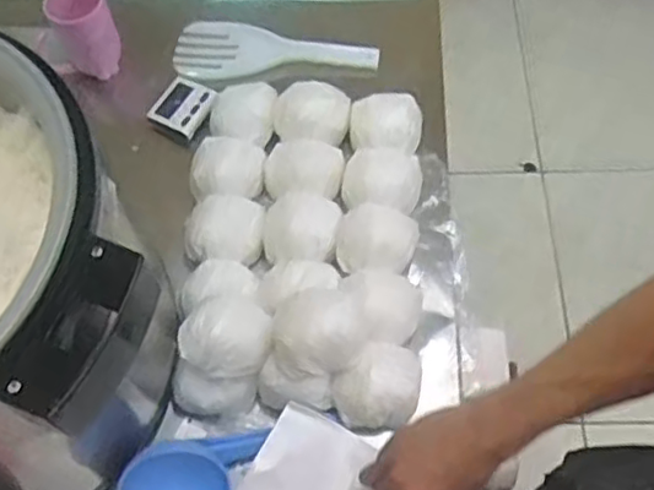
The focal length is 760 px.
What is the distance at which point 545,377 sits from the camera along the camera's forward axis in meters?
0.54

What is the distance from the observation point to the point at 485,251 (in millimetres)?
1751

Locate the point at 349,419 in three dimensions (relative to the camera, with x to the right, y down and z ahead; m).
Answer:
(0.021, 0.166, 0.723)

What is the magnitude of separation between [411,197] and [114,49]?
43.3cm

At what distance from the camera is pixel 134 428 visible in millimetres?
745

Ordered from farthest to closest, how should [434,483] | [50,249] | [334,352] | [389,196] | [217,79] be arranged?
[217,79]
[389,196]
[334,352]
[434,483]
[50,249]

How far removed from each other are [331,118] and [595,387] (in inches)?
18.13

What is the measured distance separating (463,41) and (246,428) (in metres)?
1.64

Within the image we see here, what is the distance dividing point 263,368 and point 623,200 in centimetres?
124.9

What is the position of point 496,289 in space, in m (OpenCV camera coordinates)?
(0.383, 0.101, 1.724)

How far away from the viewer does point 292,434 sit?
695 mm

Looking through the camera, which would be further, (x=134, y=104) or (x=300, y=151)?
(x=134, y=104)

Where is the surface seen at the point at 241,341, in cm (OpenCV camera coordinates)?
(-7.9, 8.9, 69.8)

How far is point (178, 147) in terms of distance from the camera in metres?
0.90

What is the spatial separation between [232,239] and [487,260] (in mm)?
1051

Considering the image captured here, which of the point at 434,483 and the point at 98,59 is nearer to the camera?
the point at 434,483

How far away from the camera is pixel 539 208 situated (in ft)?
5.74

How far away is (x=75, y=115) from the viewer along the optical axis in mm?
540

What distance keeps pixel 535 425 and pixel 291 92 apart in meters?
0.48

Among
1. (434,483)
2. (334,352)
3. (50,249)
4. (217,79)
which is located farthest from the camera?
(217,79)

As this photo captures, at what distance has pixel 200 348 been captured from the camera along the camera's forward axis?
0.69 metres

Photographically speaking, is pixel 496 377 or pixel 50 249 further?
pixel 496 377

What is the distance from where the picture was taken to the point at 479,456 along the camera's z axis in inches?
22.39
